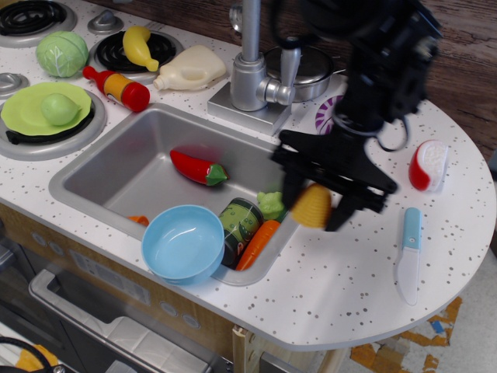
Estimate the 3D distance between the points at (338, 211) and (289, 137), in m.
0.073
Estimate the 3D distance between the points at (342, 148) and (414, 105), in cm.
5.7
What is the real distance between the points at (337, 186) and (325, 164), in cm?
2.8
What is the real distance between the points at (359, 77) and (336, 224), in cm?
13.3
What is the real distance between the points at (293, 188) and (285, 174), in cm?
1.4
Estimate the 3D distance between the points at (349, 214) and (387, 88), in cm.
11.5
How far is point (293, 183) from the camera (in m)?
0.387
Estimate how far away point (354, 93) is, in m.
0.320
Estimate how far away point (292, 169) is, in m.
0.377
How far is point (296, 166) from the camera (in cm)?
37.7
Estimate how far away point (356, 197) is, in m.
0.369
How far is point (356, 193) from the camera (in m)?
0.371
